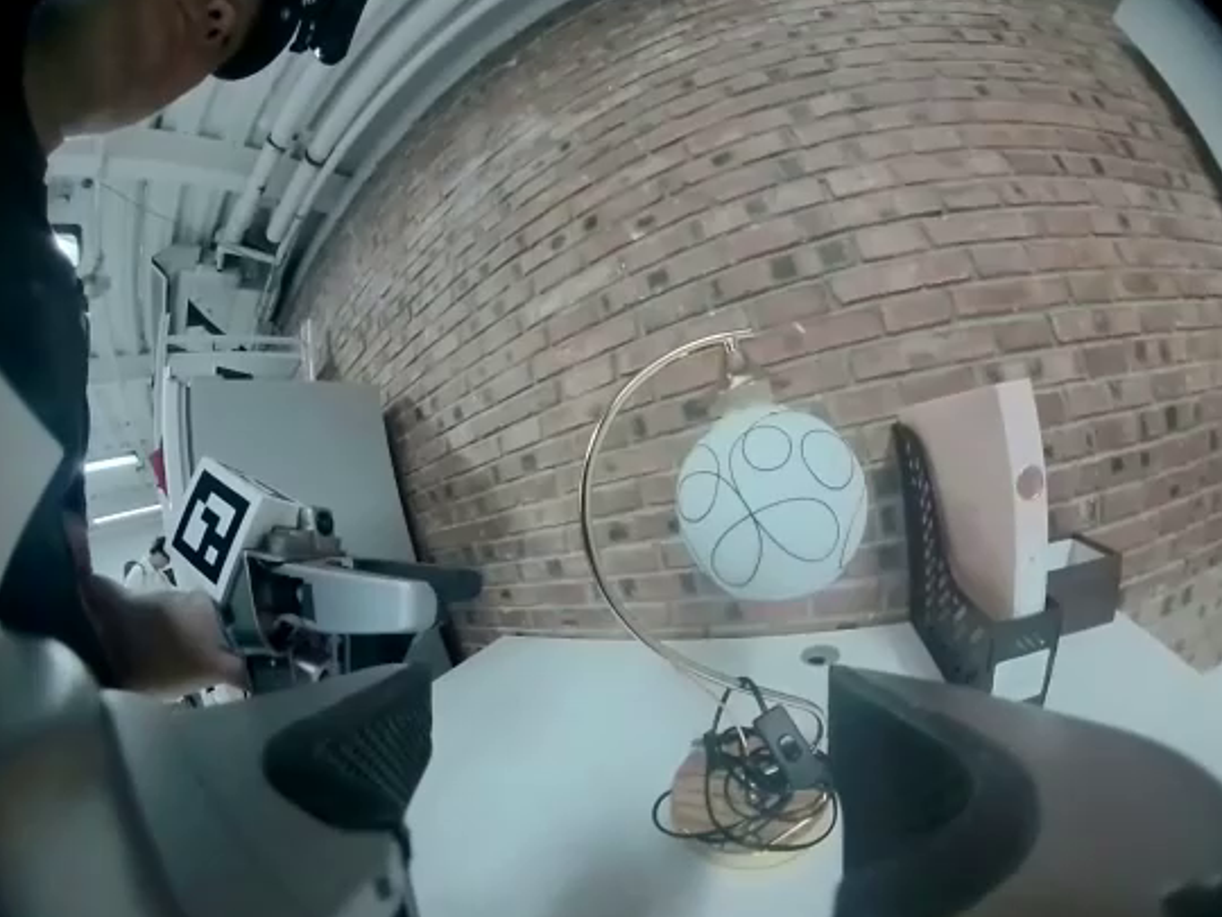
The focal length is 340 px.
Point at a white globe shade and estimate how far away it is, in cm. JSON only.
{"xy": [768, 490], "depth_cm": 17.6}
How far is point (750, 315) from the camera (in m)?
0.469
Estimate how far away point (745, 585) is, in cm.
19.8
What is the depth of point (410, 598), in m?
0.151
